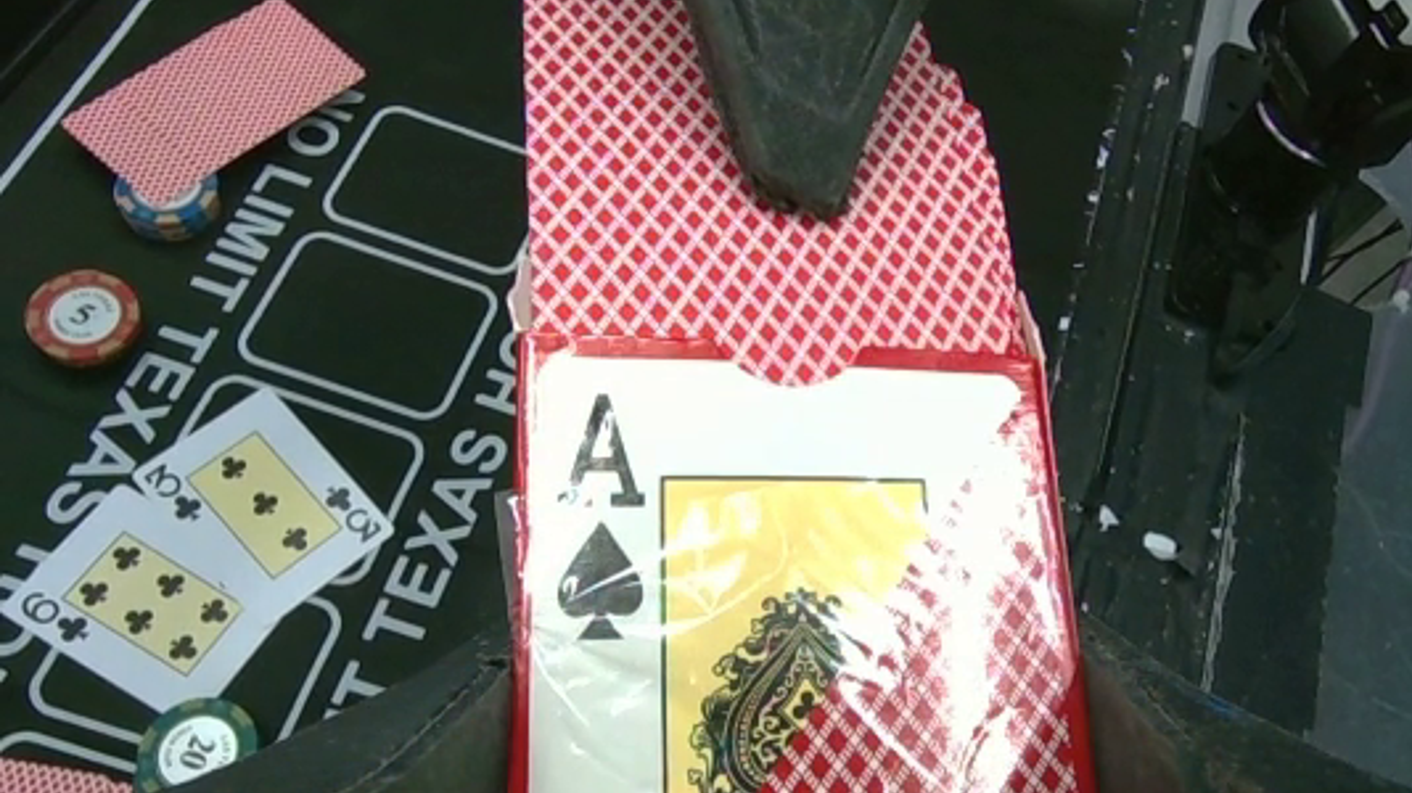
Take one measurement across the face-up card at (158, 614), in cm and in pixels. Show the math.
True size ≈ 8.6 cm
Edges: (60, 547), (237, 668)
Size in pixels = sqrt((237 - 60)^2 + (668 - 547)^2) = 214 px
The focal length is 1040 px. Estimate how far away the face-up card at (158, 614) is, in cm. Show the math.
Distance from the camera = focal length * true size / size in pixels = 1040 * 8.6 / 214 = 41.8 cm
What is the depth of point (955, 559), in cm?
12.0
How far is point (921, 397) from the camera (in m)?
0.128
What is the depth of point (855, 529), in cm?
11.9
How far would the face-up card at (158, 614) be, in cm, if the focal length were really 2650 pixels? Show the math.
Distance from the camera = focal length * true size / size in pixels = 2650 * 8.6 / 214 = 106.5 cm
